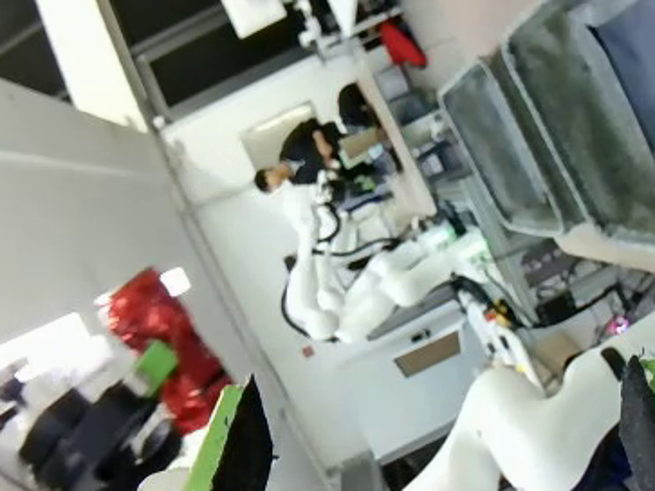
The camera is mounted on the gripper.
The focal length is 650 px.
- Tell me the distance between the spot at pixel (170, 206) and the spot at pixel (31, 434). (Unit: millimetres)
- 5282mm or so.
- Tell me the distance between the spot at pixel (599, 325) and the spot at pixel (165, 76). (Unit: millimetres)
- 4706mm or so.
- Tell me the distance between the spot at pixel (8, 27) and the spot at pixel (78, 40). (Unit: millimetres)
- 690mm or so.
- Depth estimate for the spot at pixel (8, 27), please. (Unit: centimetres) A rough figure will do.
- I'd estimate 525cm.
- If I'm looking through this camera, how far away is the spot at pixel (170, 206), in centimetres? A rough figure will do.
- 562cm, roughly.
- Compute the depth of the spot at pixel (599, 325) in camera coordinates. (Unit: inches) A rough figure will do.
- I'd estimate 99in.
